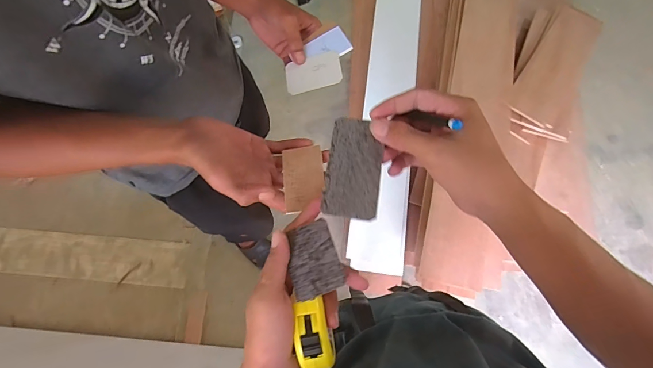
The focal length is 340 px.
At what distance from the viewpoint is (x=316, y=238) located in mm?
322

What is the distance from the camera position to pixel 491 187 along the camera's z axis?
0.270 metres

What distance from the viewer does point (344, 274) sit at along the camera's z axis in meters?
0.306

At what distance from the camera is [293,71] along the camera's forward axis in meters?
0.477

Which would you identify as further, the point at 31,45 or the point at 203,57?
the point at 203,57

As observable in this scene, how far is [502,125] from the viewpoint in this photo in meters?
1.430

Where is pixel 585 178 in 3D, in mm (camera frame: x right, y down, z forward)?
(1161, -24, 1545)

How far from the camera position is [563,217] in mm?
280

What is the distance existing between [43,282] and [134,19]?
1.567m

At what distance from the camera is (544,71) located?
1.494 meters

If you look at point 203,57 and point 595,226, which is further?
point 595,226

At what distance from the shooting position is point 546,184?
1.462 m

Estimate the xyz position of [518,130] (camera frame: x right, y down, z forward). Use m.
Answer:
(0.834, -0.231, 1.495)

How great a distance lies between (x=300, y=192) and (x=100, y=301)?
1.527 metres

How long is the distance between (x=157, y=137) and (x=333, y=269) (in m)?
0.215

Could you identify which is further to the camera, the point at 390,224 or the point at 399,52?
the point at 399,52

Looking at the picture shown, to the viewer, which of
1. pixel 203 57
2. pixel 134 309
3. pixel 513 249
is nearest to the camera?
pixel 513 249

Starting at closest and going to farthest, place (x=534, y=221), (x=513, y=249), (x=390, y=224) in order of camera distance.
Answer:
(x=534, y=221)
(x=513, y=249)
(x=390, y=224)

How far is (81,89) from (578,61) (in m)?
1.841

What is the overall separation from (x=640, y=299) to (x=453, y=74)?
1.273 metres

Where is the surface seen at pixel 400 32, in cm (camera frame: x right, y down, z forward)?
(35.3, -71.9, 163.6)

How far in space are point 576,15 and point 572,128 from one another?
1.702ft

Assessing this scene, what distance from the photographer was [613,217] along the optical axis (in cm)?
153.5
